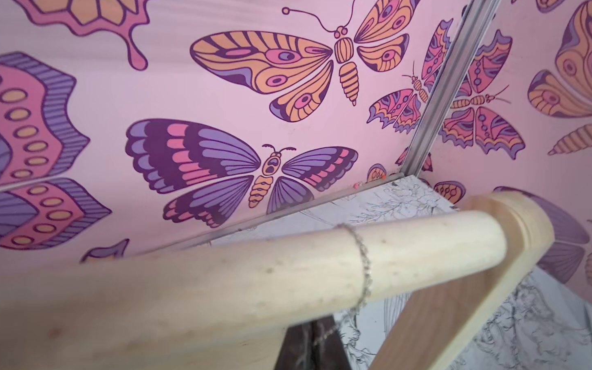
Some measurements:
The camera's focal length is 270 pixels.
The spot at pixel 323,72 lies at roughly 37 centimetres from the camera.
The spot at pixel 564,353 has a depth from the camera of 34 centimetres.
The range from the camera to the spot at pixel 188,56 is 27 centimetres.
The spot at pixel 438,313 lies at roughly 11 centimetres from the camera.
